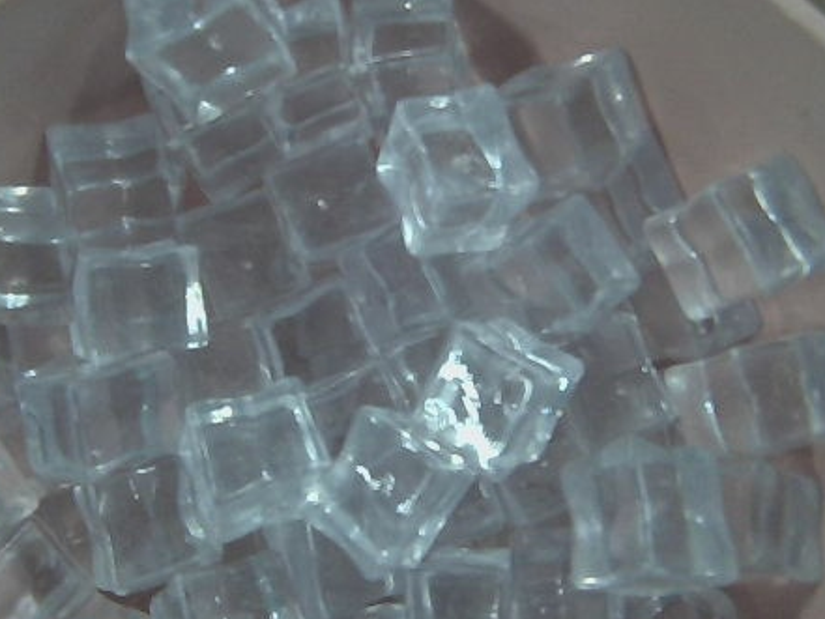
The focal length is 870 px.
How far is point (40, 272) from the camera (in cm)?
16.7
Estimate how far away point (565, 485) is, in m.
0.16
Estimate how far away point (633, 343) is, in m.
0.16
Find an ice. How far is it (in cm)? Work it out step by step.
Location: (752, 234)
Edge pixels: (720, 182), (767, 294)
Apparent span = sqrt((767 - 720)^2 + (294 - 182)^2) = 121 px
Physical span ≈ 2.1 cm
Distance = focal length * physical span / apparent span = 870 * 2.1 / 121 = 15.1 cm
